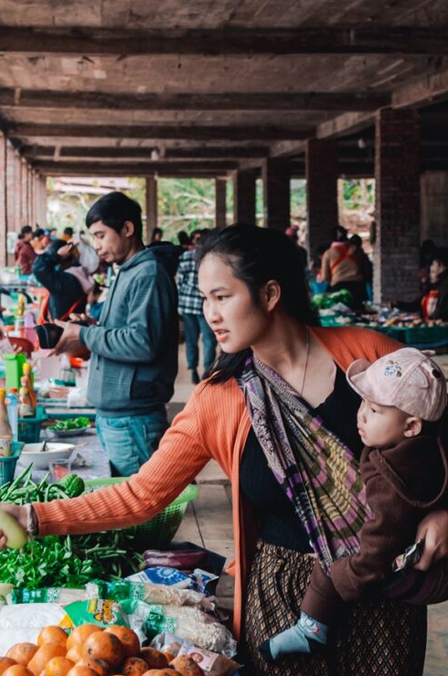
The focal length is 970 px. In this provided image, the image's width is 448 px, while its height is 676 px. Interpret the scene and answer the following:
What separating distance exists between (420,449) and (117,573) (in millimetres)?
1047

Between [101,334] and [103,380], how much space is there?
22cm

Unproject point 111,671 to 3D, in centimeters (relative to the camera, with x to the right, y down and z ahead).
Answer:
(-22, 64, 188)

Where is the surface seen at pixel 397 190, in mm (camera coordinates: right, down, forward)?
(2595, -2211, 14333)

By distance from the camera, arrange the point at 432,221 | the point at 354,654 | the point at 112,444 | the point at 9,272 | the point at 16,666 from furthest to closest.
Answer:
the point at 432,221
the point at 9,272
the point at 112,444
the point at 354,654
the point at 16,666

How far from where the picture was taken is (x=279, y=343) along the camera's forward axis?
2.37 m

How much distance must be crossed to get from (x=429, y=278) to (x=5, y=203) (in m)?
9.59

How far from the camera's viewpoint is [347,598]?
211 cm

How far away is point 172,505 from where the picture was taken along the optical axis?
10.0ft

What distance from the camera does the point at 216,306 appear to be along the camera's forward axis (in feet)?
7.51

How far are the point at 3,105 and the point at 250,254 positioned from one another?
13.7 m

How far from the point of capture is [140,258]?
4.02 m

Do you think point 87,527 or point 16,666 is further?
point 87,527

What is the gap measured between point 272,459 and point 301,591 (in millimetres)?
329

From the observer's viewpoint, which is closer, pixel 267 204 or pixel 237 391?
pixel 237 391

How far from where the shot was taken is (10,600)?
2469 mm

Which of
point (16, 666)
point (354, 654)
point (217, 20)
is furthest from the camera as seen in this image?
point (217, 20)

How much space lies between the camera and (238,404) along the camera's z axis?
235cm

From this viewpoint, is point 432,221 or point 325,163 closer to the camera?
point 325,163

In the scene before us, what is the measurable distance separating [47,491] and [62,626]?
0.93 metres

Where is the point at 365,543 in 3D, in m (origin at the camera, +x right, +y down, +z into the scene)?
(0.30, 0.44, 2.07)

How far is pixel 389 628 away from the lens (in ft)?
7.45

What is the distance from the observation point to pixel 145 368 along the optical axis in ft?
13.4
